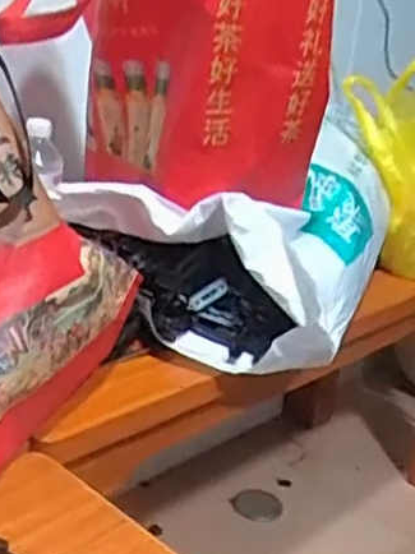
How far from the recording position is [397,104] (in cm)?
132.1

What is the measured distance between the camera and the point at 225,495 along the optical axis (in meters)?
1.629

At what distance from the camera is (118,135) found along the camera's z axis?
3.220 feet

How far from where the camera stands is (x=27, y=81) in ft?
3.952

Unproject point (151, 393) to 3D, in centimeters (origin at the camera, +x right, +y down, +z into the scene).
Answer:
(-6.0, 12.5, 83.8)

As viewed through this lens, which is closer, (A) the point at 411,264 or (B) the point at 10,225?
(B) the point at 10,225

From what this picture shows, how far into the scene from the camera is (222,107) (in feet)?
2.870

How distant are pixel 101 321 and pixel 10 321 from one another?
0.112m

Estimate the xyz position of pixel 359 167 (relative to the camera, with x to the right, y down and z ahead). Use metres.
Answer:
(0.216, -0.156, 1.158)

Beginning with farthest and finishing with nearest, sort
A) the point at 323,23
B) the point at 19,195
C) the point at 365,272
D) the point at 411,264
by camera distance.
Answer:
the point at 411,264 → the point at 365,272 → the point at 323,23 → the point at 19,195

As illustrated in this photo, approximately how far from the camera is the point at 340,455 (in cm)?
184.4

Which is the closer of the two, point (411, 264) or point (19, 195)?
point (19, 195)

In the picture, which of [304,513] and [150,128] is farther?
[304,513]

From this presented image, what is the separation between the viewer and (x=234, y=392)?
0.905 metres

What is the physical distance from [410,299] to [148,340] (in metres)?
0.517

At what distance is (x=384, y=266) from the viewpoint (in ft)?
4.096

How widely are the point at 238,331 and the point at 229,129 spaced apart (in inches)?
9.19

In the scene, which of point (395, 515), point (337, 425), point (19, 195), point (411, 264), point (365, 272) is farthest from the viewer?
point (337, 425)

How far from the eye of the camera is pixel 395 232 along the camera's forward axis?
123.4 centimetres

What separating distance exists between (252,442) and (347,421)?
0.883ft

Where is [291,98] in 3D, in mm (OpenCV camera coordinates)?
(93, -198, 901)

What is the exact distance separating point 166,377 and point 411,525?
0.957 m

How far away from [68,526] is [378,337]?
0.765m
